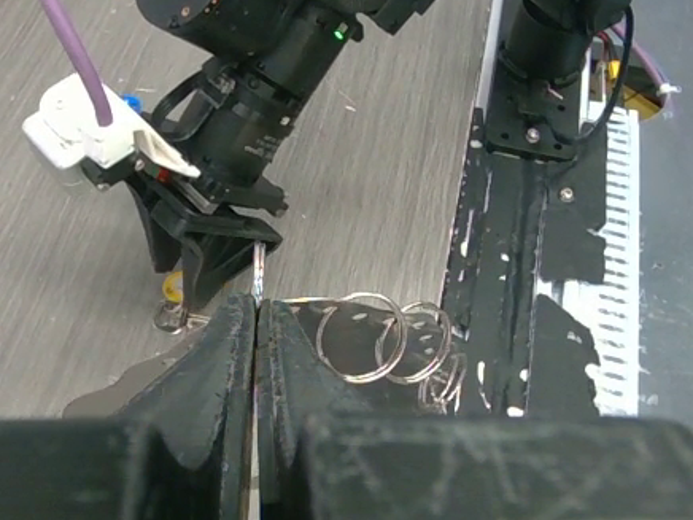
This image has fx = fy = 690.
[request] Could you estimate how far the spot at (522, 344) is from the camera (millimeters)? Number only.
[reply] 471
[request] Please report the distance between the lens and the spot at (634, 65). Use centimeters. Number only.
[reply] 60.6
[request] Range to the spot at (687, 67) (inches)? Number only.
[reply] 24.0
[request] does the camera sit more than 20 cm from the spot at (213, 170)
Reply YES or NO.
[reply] YES
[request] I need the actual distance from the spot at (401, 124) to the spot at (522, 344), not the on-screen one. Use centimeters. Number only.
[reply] 19.8
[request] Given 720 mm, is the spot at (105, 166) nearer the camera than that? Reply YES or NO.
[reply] YES
